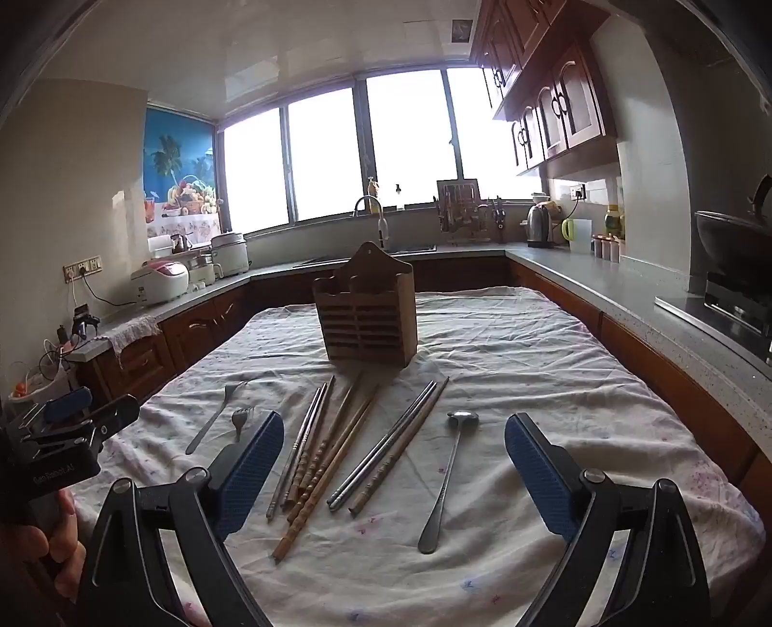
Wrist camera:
> Interpolating halfway from the sink tap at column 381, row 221 toward the rice cooker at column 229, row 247, is the new point to the left or right of where you started?
left
> If the sink tap rolls and bumps the rice cooker, does the rice cooker get pushed left or right as the camera sees it?
left
